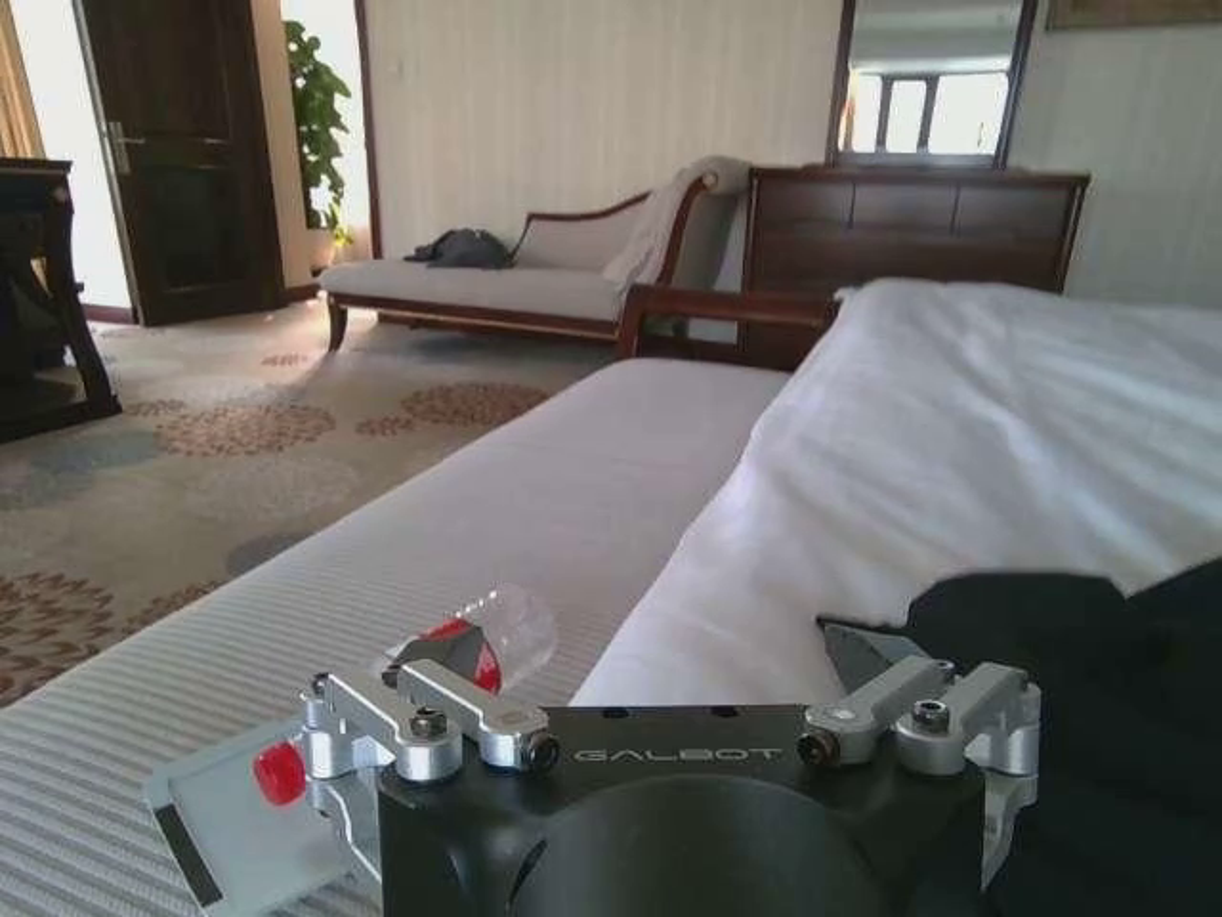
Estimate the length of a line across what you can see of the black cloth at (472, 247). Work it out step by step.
Actual size ≈ 43.2 cm
Edges: (423, 246), (507, 249)
Apparent size = √((507 - 423)² + (249 - 246)²) = 84 px
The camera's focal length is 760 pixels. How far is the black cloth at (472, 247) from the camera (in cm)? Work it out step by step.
Distance = focal length × actual size / apparent size = 760 × 43.2 / 84 = 390.9 cm
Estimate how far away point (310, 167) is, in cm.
488.9
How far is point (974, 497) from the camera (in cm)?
45.5
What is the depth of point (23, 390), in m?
2.554
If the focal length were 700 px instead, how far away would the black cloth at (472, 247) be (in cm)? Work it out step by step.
Distance = focal length × actual size / apparent size = 700 × 43.2 / 84 = 360.0 cm
